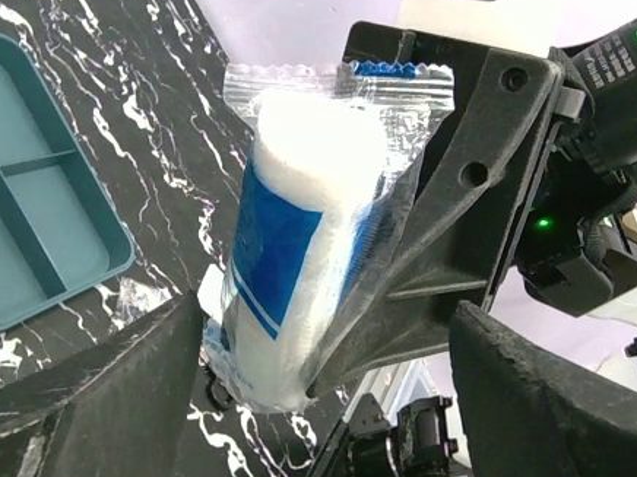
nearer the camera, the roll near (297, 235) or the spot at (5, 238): roll near (297, 235)
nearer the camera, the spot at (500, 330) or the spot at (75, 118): spot at (500, 330)
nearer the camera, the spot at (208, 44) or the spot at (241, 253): spot at (241, 253)
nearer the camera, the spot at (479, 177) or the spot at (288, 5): spot at (479, 177)
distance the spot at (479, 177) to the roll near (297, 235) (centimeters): 7.9
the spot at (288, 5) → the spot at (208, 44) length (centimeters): 12.8
